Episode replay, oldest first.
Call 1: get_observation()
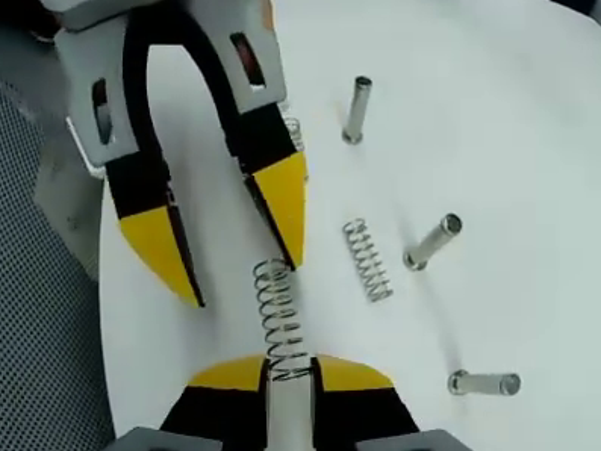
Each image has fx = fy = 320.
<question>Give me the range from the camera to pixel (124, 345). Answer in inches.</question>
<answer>6.9 inches</answer>
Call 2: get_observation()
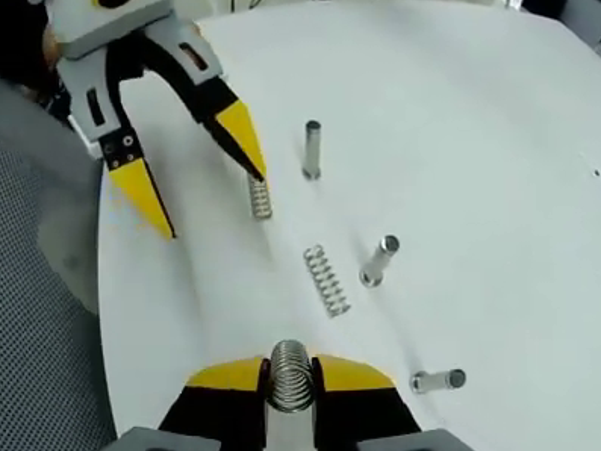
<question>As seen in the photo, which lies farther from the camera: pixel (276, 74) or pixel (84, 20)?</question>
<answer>Pixel (276, 74)</answer>
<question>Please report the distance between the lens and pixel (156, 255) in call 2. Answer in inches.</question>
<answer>9.6 inches</answer>
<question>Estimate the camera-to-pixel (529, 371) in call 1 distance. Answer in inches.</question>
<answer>6.7 inches</answer>
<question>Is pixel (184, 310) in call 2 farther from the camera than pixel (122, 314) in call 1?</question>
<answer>Yes</answer>
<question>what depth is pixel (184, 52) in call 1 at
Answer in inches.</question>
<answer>11.8 inches</answer>
